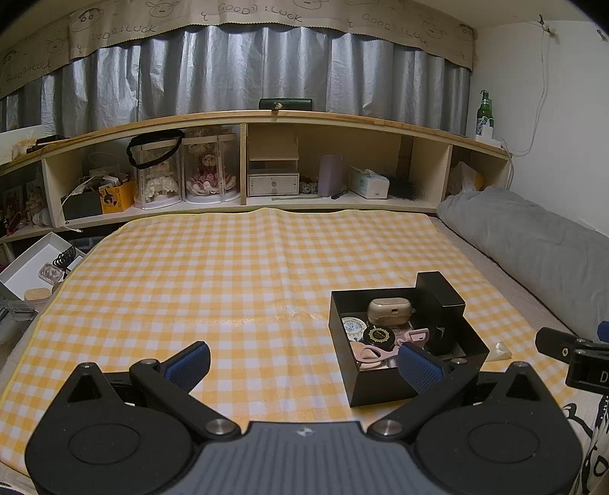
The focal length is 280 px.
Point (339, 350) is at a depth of 38.6 centimeters.
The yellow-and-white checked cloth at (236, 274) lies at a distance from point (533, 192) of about 108.6 centimeters.
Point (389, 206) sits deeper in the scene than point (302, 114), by 20.6 centimeters.
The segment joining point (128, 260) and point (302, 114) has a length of 58.6 centimeters.
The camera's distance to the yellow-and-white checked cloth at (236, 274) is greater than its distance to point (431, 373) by 46.0 centimeters.
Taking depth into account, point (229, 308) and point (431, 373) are 41.9 centimeters apart.
